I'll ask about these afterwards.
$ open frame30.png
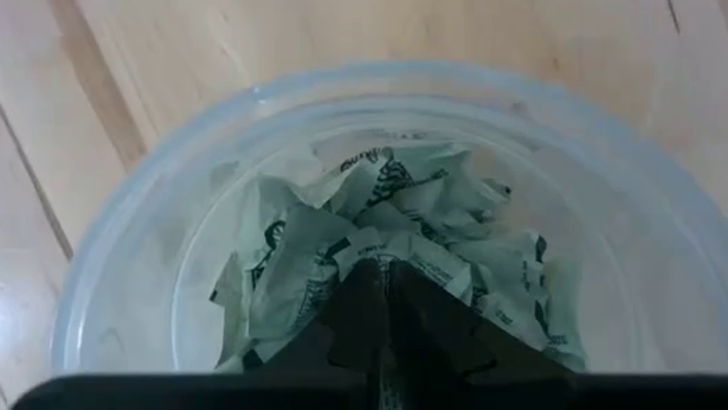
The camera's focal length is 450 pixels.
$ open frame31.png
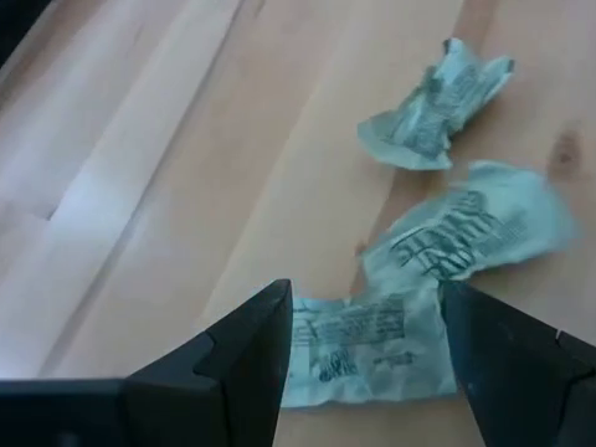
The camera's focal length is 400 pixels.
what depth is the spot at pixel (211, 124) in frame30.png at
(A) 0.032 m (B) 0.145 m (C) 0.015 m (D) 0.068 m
B
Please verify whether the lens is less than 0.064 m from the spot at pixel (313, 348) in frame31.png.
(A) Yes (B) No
B
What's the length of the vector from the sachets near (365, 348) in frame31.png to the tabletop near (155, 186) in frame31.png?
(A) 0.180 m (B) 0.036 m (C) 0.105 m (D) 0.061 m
C
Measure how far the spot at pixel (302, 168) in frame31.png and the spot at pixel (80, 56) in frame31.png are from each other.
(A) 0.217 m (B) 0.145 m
B
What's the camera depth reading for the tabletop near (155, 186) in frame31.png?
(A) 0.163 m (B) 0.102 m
A
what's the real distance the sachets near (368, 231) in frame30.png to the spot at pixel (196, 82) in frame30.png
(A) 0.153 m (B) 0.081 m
B
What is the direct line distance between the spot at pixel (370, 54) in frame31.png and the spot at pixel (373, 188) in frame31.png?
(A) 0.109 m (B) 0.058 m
B
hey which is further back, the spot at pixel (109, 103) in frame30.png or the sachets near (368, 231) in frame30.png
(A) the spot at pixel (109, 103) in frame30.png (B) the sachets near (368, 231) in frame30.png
A
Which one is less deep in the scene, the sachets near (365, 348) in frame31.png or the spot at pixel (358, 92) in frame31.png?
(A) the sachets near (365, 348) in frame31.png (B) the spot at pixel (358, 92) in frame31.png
A
